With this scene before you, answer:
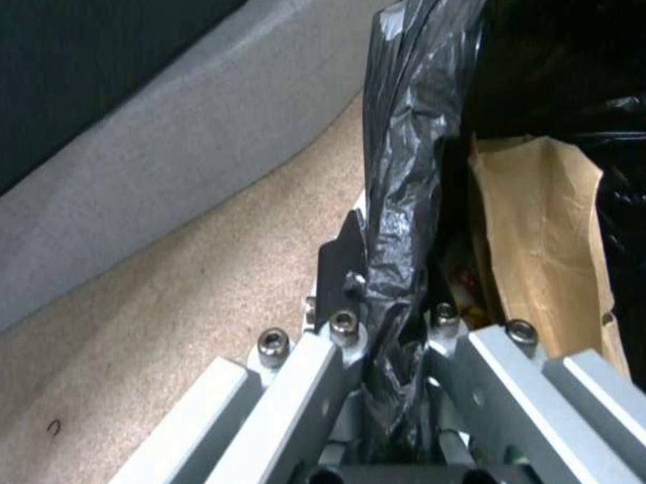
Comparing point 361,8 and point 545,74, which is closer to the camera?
point 545,74

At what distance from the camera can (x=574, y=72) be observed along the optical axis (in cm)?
17.0

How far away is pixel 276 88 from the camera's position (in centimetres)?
46.4

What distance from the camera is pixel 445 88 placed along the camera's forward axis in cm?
10.4

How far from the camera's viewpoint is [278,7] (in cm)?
41.8

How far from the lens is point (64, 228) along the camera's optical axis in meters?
0.43

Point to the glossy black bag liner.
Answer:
[403,195]

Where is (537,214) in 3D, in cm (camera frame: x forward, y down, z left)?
(19.8, -1.2, -12.5)

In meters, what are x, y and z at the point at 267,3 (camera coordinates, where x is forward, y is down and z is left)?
(0.409, -0.215, 0.067)

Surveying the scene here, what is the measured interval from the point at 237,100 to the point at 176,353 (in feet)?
0.83

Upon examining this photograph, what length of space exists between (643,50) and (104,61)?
40.3cm

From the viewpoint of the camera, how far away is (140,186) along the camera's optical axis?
0.45 m

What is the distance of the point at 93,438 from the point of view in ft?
1.31

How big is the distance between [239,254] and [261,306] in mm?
71

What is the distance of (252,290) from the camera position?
450 millimetres

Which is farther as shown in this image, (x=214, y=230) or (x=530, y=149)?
(x=214, y=230)

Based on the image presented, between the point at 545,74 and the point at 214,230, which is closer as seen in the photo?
the point at 545,74

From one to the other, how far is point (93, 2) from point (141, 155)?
0.15 metres
